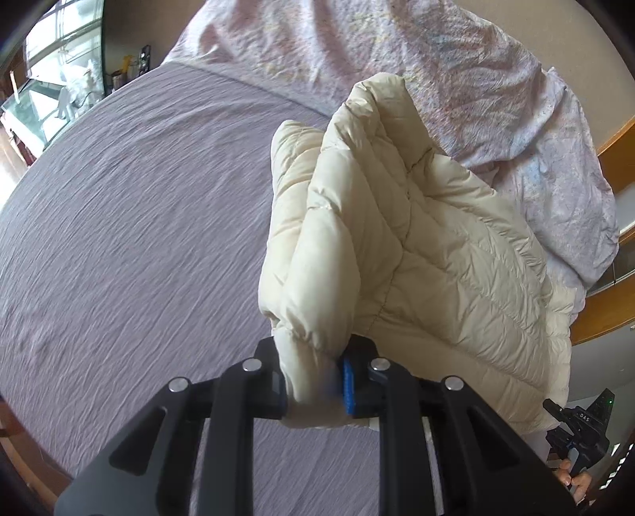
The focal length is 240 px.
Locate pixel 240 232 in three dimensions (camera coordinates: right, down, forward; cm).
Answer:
(-5.9, -2.1, 18.2)

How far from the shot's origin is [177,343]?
13.4cm

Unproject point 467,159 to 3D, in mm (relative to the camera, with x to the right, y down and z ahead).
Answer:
(224, -148, 289)

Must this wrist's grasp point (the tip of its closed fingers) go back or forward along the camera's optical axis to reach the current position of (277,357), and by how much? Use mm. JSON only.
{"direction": "back", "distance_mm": 50}

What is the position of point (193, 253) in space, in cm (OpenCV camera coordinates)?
(-8.9, -0.4, 16.1)

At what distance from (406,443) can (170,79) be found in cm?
40.3

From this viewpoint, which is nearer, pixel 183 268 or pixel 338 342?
pixel 338 342

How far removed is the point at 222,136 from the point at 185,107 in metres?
0.072

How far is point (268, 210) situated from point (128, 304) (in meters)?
0.133

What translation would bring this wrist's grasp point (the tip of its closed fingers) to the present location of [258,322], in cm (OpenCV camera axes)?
(-4.0, 0.9, 3.1)

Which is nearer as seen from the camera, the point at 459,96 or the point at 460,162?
the point at 459,96

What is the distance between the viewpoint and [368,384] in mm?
73

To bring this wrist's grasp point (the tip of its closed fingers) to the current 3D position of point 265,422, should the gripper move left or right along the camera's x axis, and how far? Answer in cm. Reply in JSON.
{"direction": "left", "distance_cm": 3.4}

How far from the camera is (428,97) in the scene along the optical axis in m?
0.243

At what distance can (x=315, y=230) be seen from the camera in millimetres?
94

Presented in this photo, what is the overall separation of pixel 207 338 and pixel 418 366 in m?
0.142

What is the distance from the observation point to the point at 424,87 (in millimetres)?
235

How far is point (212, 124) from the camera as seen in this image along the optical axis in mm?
212

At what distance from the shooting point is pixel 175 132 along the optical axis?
19.1 centimetres

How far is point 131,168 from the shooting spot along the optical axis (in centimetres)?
16.1

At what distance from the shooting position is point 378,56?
0.227m

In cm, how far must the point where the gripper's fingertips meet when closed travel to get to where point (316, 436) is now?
9.5

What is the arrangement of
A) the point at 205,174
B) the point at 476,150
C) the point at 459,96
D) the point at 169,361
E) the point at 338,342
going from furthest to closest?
the point at 476,150 > the point at 459,96 > the point at 205,174 > the point at 169,361 > the point at 338,342

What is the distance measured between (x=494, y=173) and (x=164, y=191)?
458 millimetres

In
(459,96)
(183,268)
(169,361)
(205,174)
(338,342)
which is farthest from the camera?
(459,96)

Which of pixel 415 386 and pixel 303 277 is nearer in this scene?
pixel 415 386

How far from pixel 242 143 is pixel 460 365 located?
0.274 m
